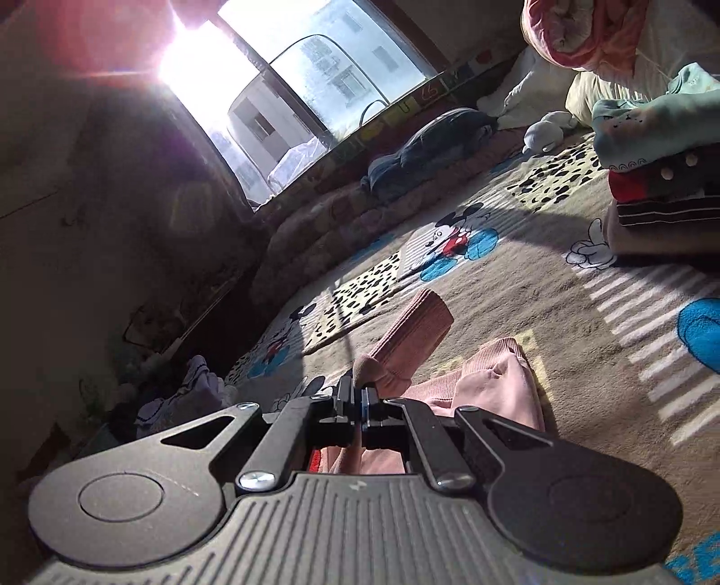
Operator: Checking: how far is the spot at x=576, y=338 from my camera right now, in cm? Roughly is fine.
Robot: 29 centimeters.
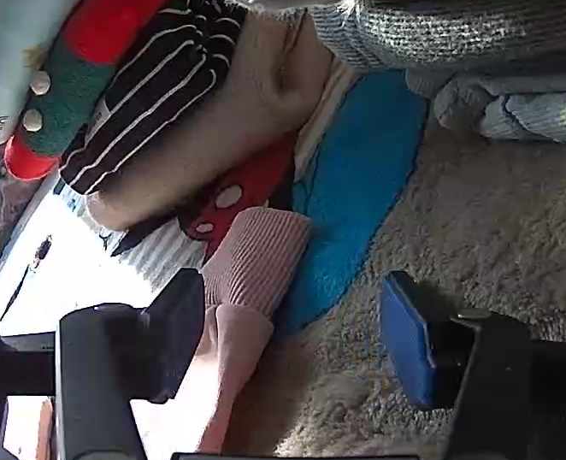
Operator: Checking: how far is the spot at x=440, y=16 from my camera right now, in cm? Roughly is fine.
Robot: 13 centimeters.
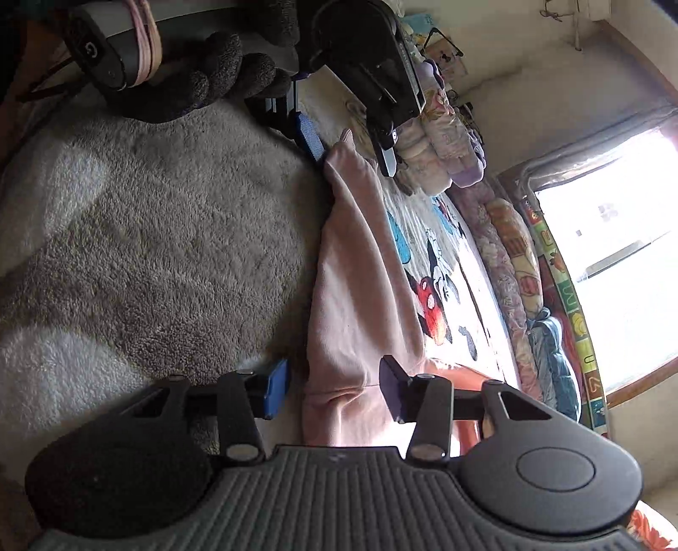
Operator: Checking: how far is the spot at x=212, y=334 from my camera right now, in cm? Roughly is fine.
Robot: 12 centimeters.
